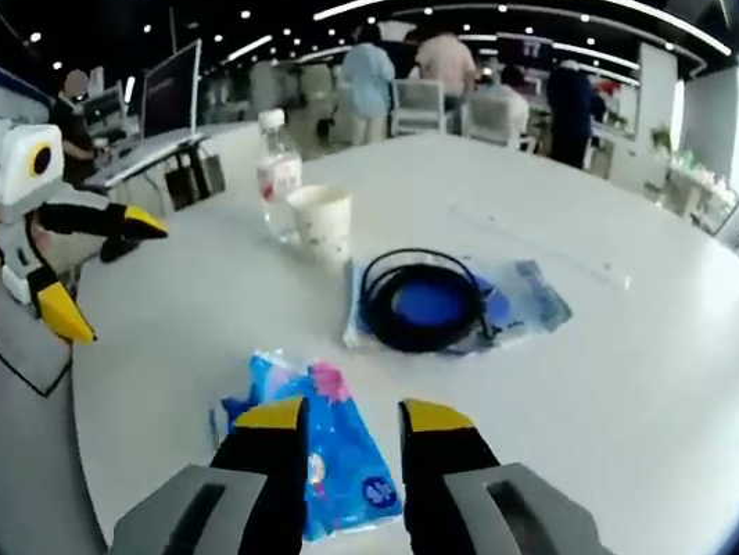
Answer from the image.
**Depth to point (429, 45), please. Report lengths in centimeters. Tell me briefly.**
The z-distance from the camera to point (429, 45) is 212.7 cm.

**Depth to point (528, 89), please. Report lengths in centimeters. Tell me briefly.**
The z-distance from the camera to point (528, 89) is 217.3 cm.

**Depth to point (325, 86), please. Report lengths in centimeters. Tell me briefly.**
The z-distance from the camera to point (325, 86) is 427.5 cm.

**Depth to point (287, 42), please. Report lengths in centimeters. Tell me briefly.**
The z-distance from the camera to point (287, 42) is 391.4 cm.

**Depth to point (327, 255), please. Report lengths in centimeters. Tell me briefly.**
The z-distance from the camera to point (327, 255) is 32.8 cm.

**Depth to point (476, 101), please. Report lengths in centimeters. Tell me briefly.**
The z-distance from the camera to point (476, 101) is 196.4 cm.

